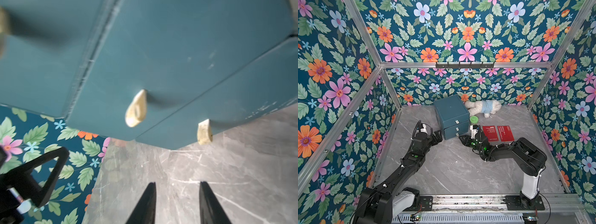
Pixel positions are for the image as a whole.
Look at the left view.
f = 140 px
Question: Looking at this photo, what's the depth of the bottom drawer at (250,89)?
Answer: That's 9.6 cm.

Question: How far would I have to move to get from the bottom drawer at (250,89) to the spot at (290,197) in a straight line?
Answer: Looks like 8.3 cm.

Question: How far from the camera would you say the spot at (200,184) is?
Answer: It's roughly 9.0 cm from the lens.

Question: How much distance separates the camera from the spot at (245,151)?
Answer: 13.2 cm or so.

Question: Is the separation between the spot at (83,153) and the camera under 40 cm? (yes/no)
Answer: No

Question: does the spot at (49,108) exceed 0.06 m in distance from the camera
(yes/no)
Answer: Yes

